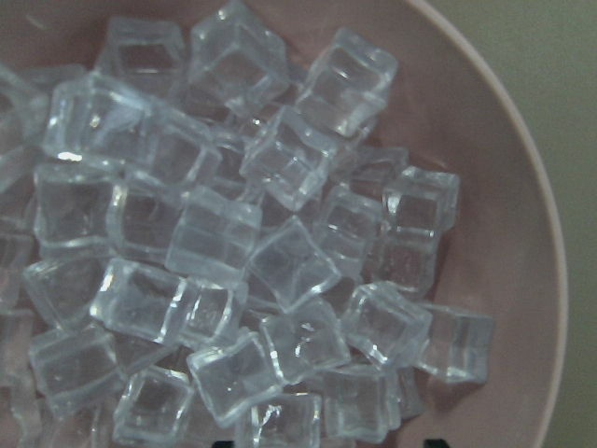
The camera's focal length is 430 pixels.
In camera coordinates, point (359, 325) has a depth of 15 cm.
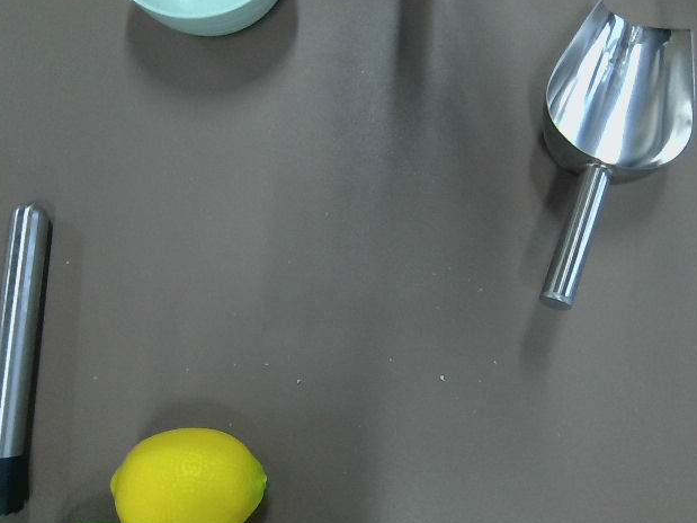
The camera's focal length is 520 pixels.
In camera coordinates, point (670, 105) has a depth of 34 cm.
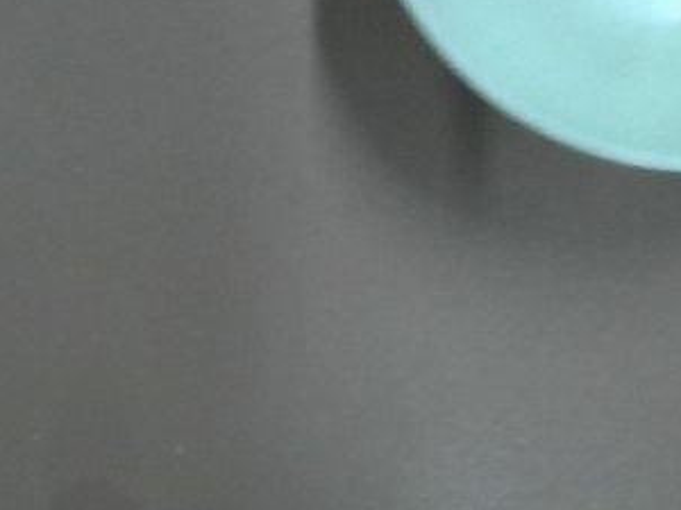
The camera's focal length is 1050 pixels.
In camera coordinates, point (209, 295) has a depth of 26 cm.
